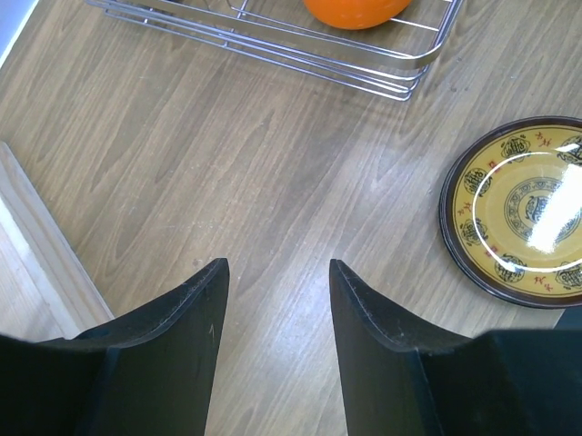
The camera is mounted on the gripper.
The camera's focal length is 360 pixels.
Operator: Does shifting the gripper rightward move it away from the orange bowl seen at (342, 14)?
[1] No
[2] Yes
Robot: 1
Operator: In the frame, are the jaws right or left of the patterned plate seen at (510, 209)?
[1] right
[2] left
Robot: 2
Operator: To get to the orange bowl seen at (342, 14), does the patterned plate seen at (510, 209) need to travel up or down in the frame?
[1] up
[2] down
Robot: 1
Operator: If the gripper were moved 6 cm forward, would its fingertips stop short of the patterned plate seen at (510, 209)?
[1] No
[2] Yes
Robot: 2
